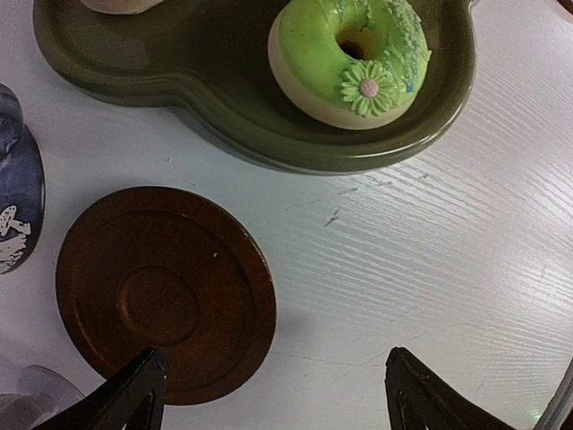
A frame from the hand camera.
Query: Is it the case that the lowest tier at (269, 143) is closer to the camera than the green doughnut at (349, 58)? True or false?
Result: false
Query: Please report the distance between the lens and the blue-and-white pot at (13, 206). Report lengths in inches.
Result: 4.2 inches
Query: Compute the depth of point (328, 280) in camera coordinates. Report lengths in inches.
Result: 5.5 inches
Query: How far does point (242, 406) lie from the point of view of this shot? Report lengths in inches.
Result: 5.6 inches
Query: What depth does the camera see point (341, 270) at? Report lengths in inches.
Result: 5.5 inches
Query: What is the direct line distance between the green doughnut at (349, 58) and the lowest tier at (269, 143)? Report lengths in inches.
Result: 1.8 inches
